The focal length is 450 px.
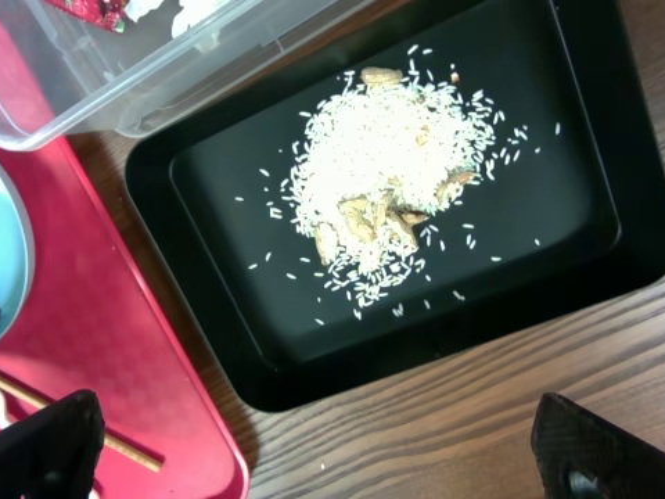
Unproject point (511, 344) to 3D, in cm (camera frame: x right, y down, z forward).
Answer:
(12.0, 6.4, 30.6)

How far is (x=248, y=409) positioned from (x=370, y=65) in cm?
25.3

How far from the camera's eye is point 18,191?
300 mm

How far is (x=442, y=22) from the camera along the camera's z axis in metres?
0.26

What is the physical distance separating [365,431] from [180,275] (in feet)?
0.58

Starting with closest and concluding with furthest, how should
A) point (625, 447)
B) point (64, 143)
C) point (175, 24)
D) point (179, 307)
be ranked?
point (625, 447)
point (175, 24)
point (64, 143)
point (179, 307)

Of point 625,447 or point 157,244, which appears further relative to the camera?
point 157,244

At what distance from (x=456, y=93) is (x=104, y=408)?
33.7 cm

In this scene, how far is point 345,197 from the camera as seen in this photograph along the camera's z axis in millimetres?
280

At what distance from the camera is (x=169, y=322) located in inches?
12.47

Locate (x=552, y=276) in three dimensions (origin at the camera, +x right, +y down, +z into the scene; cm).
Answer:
(13.9, 1.7, 28.9)

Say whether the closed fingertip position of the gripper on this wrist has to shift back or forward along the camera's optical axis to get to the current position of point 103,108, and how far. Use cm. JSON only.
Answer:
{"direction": "forward", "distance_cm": 9.8}

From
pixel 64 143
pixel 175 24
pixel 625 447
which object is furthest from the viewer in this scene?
pixel 64 143

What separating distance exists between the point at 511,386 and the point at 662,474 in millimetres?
270

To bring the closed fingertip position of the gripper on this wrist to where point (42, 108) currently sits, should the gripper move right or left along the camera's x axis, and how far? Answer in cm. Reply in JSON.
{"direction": "left", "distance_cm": 13.7}

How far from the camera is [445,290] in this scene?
29.7 cm

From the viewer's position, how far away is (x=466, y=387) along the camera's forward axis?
0.32 meters

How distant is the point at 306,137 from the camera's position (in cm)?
27.7

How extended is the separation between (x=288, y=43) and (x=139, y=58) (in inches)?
3.69

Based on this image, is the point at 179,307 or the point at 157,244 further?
the point at 179,307

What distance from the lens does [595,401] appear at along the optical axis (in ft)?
1.02

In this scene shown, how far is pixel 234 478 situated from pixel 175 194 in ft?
0.73

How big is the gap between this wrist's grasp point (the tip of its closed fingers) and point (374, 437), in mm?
261

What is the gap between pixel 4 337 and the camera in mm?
331

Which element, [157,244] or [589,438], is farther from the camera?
[157,244]

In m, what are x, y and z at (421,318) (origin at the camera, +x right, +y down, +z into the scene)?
(0.059, 0.046, 0.303)

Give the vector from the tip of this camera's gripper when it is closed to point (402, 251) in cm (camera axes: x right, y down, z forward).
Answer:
(4.8, -3.3, 19.6)
